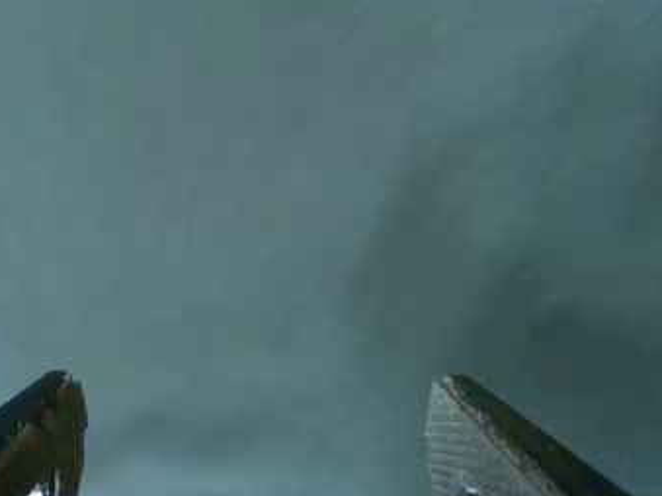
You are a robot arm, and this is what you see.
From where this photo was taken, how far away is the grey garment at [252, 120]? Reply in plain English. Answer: Relative to the camera, the grey garment sits at a depth of 16.6 cm.
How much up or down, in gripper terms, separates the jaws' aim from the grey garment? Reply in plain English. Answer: To line the gripper up with the grey garment in its own frame, it must move 1.5 cm up.
